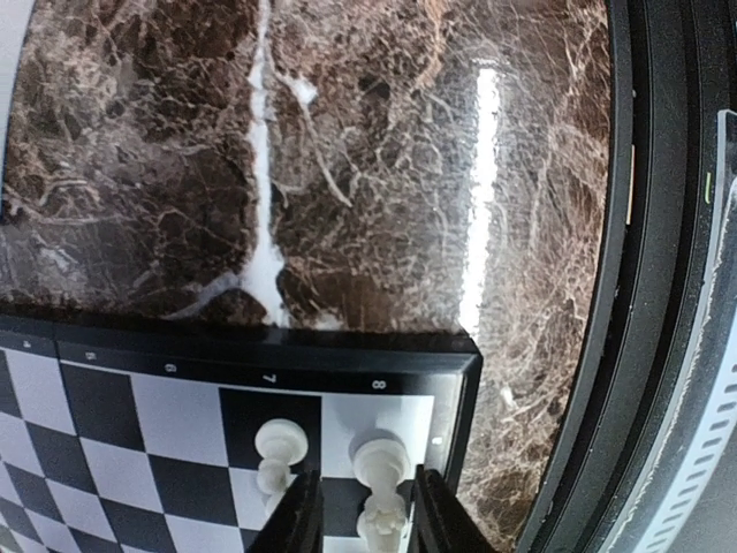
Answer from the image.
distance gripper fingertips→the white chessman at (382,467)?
1.8 centimeters.
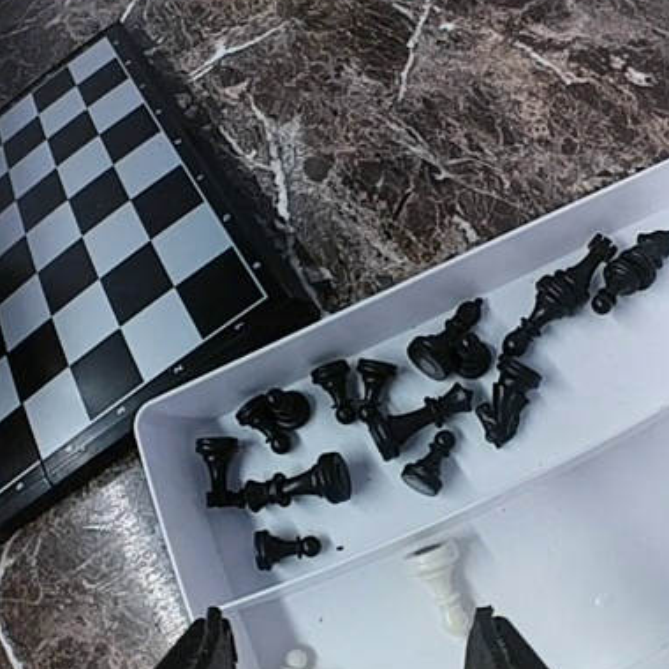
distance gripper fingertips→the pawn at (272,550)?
12.6 centimeters.
